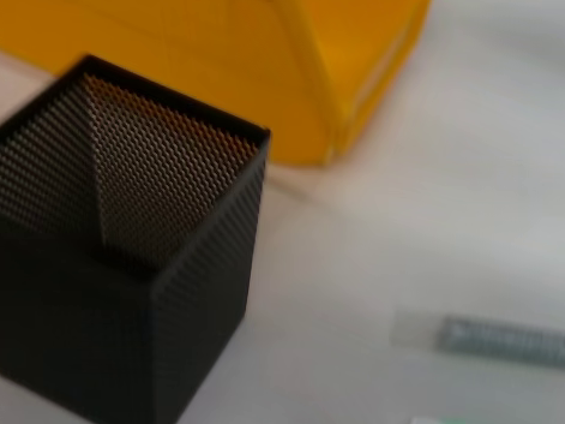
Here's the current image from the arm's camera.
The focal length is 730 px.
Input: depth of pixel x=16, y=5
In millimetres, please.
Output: 375 mm
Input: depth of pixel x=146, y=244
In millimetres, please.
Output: 306 mm
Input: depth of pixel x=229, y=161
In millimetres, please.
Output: 250 mm
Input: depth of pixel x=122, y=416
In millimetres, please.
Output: 255 mm
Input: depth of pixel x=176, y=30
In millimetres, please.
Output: 334 mm
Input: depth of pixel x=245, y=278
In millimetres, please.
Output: 282 mm
